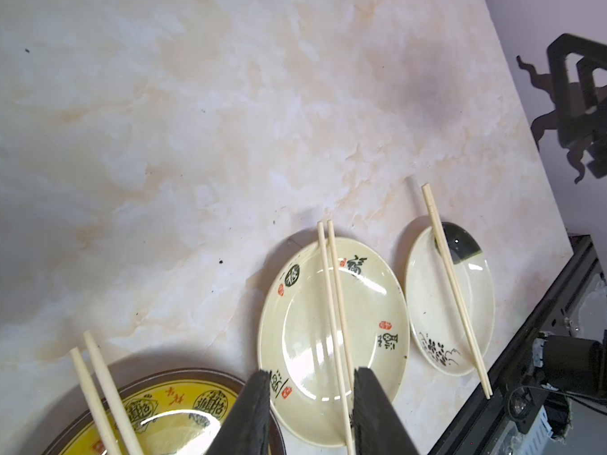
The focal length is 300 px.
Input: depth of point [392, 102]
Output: 13.8 in
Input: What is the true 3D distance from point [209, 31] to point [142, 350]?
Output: 9.2 in
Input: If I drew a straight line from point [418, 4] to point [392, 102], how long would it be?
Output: 6.7 in
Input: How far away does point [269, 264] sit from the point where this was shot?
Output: 9.7 in
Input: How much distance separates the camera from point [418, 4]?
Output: 16.0 in
